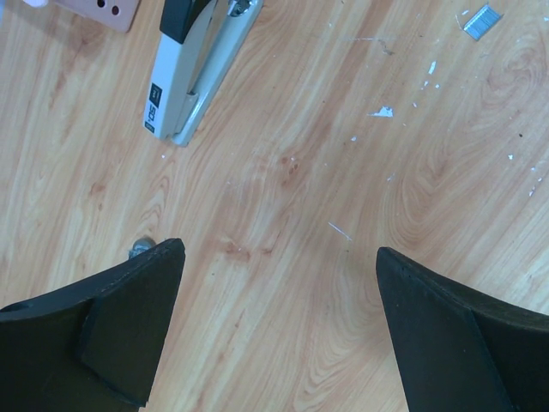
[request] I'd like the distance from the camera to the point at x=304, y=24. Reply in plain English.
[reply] In this image, the depth of the point at x=304, y=24 is roughly 0.263 meters.
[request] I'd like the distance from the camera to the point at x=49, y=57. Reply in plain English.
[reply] In this image, the depth of the point at x=49, y=57 is roughly 0.383 meters.
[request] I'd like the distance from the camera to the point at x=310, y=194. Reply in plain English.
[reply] In this image, the depth of the point at x=310, y=194 is roughly 0.270 meters.
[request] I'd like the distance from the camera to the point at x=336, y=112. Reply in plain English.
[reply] In this image, the depth of the point at x=336, y=112 is roughly 0.257 meters.
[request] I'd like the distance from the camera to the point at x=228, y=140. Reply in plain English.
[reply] In this image, the depth of the point at x=228, y=140 is roughly 0.296 meters.
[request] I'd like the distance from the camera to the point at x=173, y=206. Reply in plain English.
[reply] In this image, the depth of the point at x=173, y=206 is roughly 0.325 meters.
